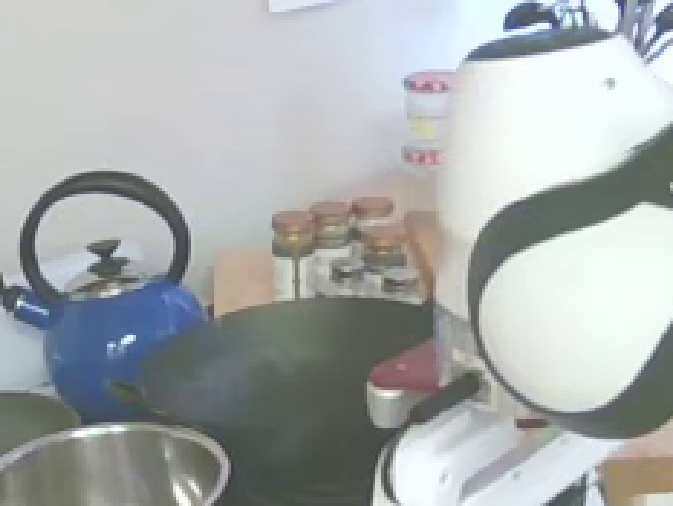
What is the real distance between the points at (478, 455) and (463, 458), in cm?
1.2
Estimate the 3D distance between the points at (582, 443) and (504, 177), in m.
0.19
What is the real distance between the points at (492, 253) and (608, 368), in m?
0.06
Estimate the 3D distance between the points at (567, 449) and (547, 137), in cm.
20.0
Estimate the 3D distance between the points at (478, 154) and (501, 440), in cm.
15.0
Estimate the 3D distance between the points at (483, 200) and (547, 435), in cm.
15.4
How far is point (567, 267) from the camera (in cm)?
41.2
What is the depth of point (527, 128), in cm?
50.4
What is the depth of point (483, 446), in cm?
56.8
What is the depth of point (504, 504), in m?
0.60
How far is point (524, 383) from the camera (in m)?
0.44
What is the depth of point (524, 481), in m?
0.60
